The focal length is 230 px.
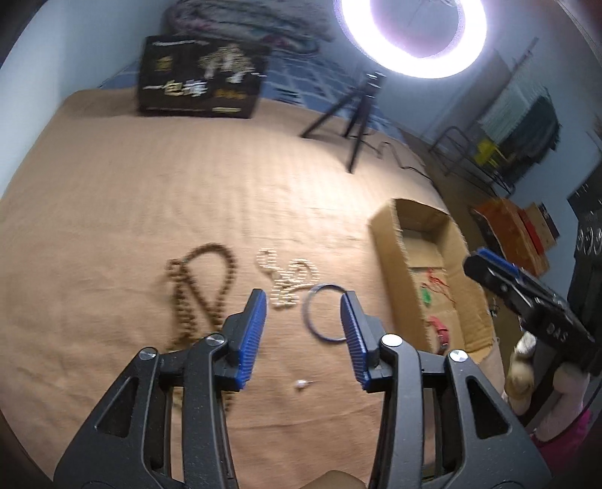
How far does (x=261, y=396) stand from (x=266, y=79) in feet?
2.571

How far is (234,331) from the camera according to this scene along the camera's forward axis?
0.267 feet

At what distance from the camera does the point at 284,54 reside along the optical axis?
0.823 meters

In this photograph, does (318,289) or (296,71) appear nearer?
(318,289)

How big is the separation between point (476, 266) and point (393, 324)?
169 millimetres

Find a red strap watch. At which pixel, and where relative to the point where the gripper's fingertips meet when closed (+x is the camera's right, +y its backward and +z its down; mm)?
(441,331), offset (161, -87, 73)

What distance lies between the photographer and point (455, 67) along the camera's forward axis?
26.5cm

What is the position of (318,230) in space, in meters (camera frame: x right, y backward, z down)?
(0.022, -0.312, -0.010)

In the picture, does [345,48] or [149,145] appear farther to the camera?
[345,48]

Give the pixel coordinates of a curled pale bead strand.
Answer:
(288, 278)

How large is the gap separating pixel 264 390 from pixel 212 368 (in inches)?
6.23

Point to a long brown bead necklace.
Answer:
(203,289)

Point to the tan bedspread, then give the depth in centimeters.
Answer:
(150,210), 23.2 centimeters

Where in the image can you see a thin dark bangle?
(325, 318)

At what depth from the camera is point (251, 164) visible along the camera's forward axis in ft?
1.096

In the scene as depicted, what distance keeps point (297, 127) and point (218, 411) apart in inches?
19.31

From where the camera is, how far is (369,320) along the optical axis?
0.290 feet

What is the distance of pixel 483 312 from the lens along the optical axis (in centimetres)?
27.7

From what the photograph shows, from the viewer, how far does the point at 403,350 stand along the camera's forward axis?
0.068m

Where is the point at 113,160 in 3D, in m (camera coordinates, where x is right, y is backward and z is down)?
(-0.275, -0.239, -0.113)

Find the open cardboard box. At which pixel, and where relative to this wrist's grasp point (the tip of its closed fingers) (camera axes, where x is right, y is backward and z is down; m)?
(387, 271), offset (0.117, -0.169, 0.011)

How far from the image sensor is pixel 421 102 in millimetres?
1573

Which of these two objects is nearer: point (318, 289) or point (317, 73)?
point (318, 289)
